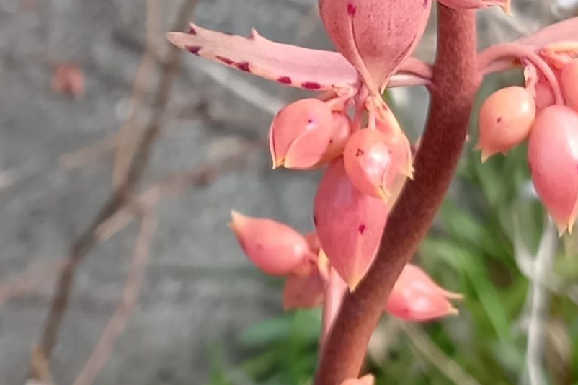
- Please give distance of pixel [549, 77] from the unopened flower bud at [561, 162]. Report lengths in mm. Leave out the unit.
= 13
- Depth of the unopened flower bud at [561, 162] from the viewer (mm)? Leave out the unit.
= 139
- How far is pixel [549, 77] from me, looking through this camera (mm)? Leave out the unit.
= 147
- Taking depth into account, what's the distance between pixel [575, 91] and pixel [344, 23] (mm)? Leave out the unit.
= 35
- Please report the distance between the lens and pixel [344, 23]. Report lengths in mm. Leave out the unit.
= 125
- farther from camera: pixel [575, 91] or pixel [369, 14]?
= pixel [575, 91]
